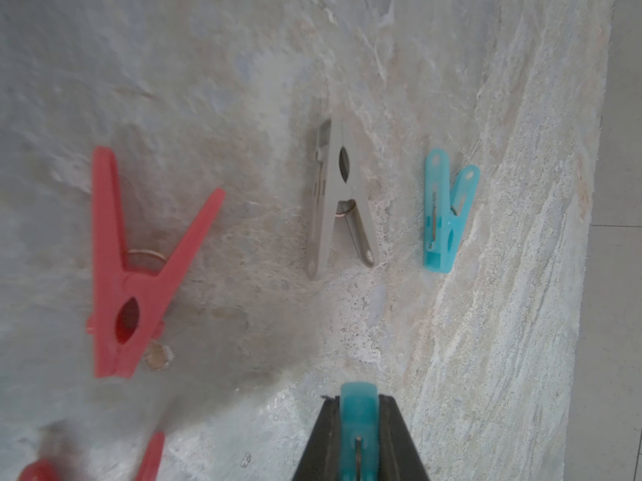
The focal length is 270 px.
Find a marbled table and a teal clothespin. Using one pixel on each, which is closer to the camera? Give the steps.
Marbled table: pixel (463, 332), depth ≈ 17.3 cm
Teal clothespin: pixel (352, 417), depth ≈ 8.2 cm
Compare the depths: 8.2 < 17.3
Closer to the camera: teal clothespin
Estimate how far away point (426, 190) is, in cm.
13.7
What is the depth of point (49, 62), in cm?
6.8
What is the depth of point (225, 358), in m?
0.098
